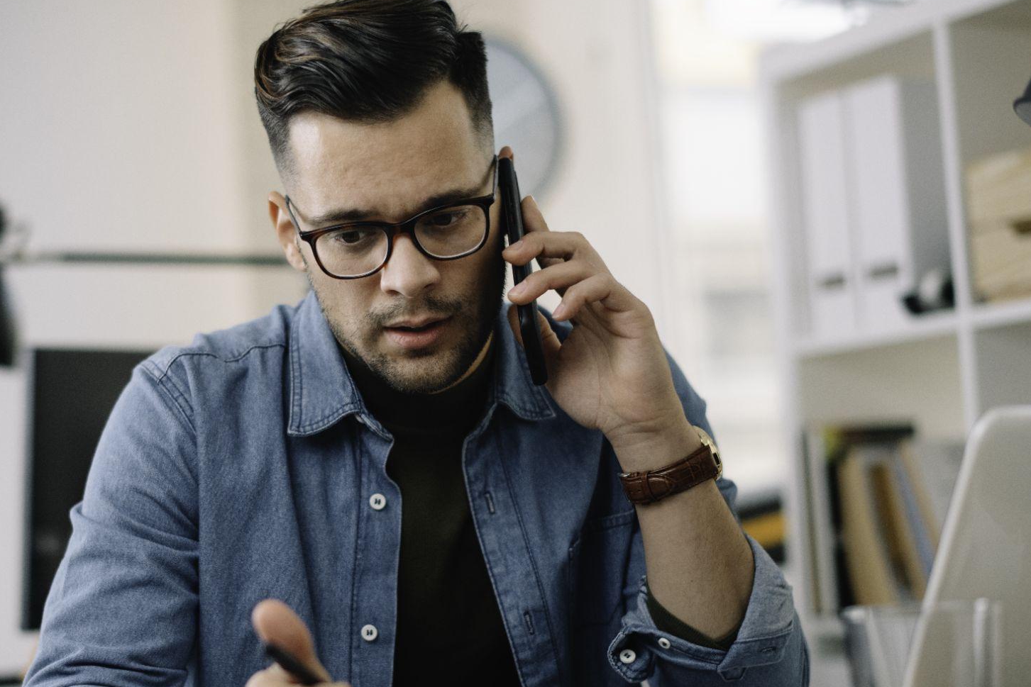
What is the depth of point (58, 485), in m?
1.901
